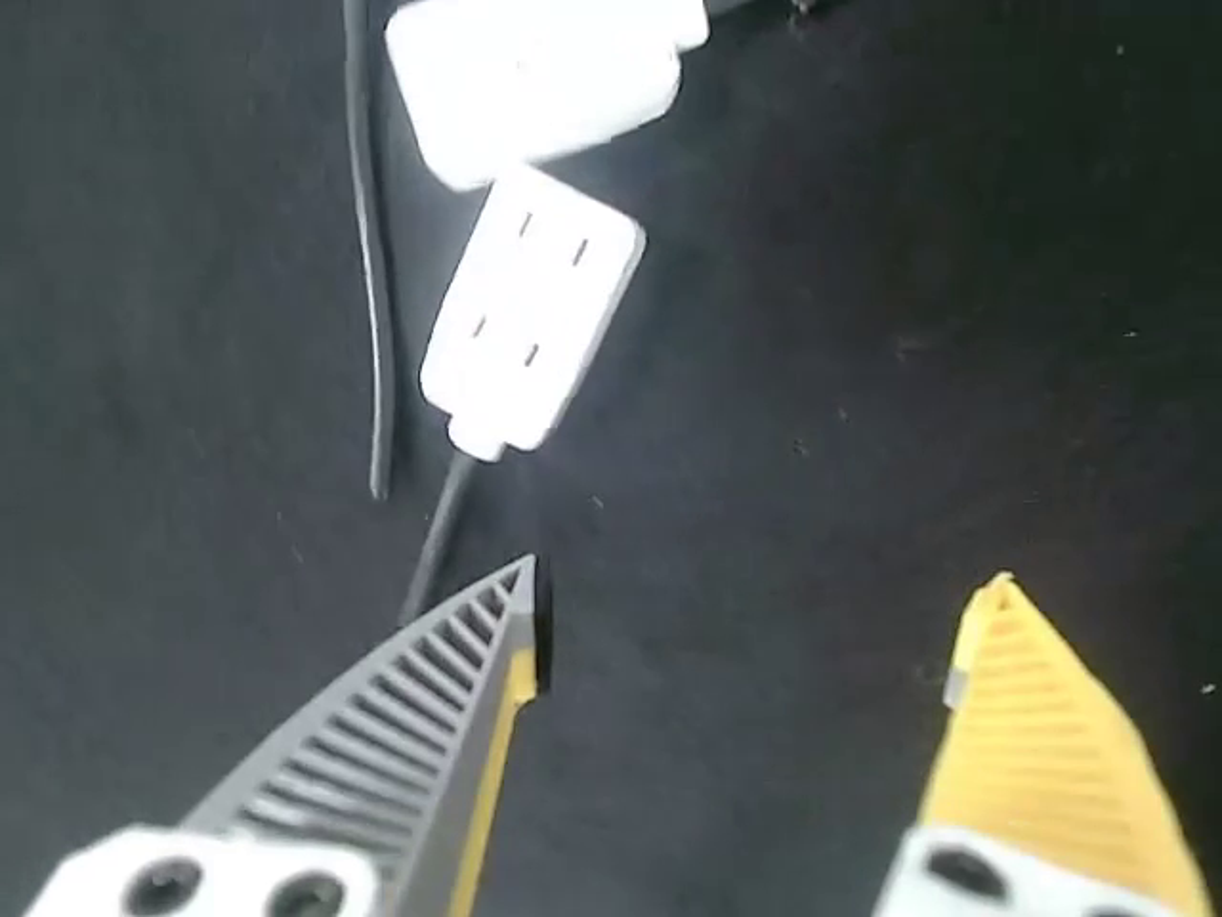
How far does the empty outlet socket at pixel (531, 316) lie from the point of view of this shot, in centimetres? 16.3 centimetres.
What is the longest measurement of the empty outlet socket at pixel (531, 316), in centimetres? 5.9 centimetres.
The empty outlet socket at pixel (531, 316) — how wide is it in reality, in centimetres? 3.3 centimetres.
